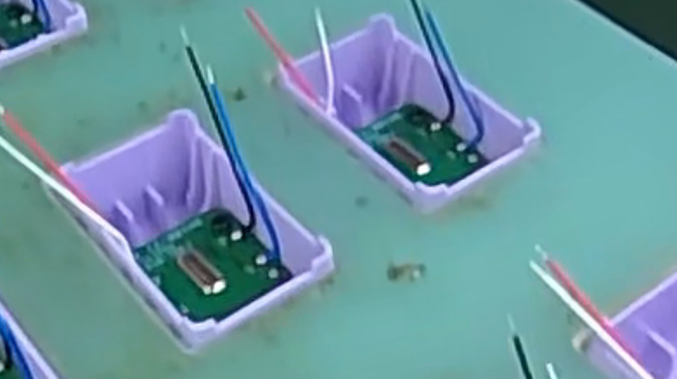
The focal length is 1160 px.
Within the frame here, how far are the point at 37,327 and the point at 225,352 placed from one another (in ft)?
0.066

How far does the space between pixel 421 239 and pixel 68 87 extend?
0.053 meters

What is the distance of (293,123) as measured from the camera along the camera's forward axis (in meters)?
0.145

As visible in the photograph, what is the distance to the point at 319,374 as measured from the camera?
0.119 m

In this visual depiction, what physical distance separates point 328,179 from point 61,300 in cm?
3.5

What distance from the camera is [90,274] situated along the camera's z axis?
0.126 meters

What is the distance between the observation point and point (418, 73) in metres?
0.158

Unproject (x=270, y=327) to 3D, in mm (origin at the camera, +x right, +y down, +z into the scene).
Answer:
(-7, 15, 123)

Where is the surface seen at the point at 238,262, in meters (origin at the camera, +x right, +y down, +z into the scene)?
(-0.012, 0.009, 0.139)

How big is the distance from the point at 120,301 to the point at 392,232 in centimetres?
3.1

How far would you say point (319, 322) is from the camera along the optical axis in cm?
12.3

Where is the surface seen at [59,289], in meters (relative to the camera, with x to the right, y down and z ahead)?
(-0.030, 0.011, 0.124)

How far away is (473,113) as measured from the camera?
5.89 inches

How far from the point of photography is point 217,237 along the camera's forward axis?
141 mm

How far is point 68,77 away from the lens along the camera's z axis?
0.153m

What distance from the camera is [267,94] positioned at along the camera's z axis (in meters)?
0.149
